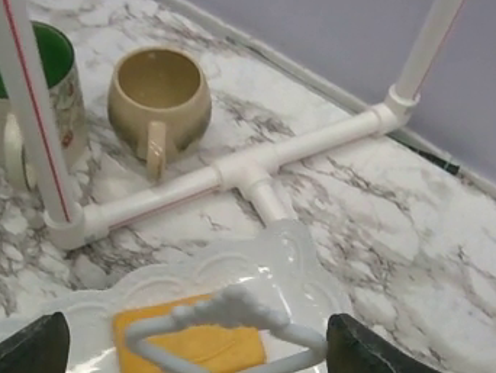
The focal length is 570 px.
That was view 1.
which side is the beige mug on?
left

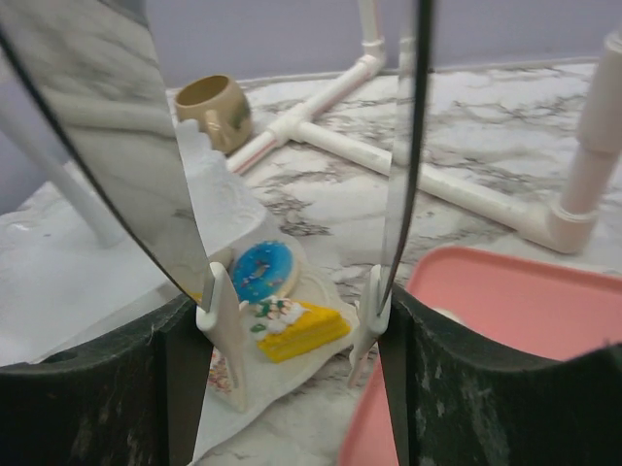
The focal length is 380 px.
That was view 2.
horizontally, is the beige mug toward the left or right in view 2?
left

